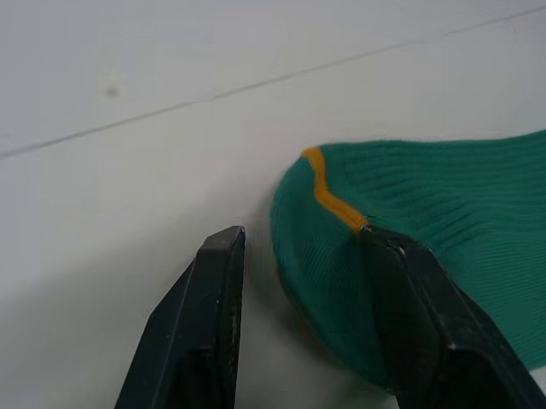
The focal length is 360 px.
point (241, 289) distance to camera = 3.2 inches.
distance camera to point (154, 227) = 3.8 inches.
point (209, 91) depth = 4.8 inches.
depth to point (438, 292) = 2.5 inches.
